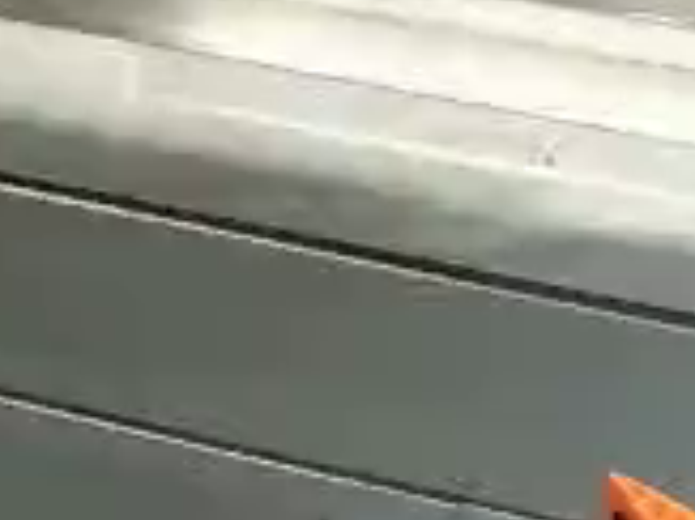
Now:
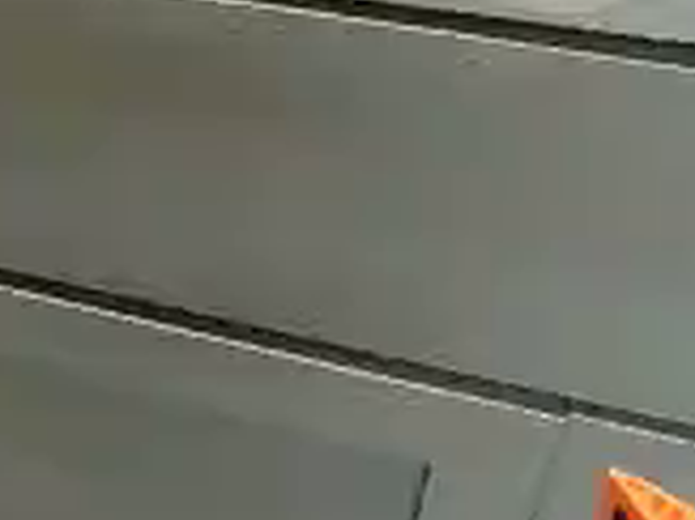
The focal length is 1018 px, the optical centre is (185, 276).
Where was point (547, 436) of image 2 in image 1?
[441, 511]
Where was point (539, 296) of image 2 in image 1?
[428, 437]
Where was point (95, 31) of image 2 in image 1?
out of view
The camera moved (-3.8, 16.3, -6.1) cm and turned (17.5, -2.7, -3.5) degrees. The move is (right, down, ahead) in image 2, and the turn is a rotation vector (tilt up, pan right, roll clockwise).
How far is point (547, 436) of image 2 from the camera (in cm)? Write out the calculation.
In image 1: (441, 511)
Lens distortion: small
Corrected for the turn = (441, 511) rotated by (-17.5, 2.7, 3.5) degrees = (504, 902)
Parallax in y = 902 - 436 = 466 px
Pixels from centre = 902 - 276 = 626 px
Depth = (focal length * move down - pixels from centre * move ahead) / parallax = (1018 * 16.3 - 626 * (-6.1)) / 466 = (16593.4 - (-3818.6)) / 466 = 20412 / 466 = 43.8 cm
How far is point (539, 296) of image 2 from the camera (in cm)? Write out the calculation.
In image 1: (428, 437)
Lens distortion: small
Corrected for the turn = (428, 437) rotated by (-17.5, 2.7, 3.5) degrees = (487, 807)
Parallax in y = 807 - 296 = 511 px
Pixels from centre = 807 - 276 = 531 px
Depth = (focal length * move down - pixels from centre * move ahead) / parallax = (1018 * 16.3 - 531 * (-6.1)) / 511 = (16593.4 - (-3239.1)) / 511 = 19832.5 / 511 = 38.8 cm
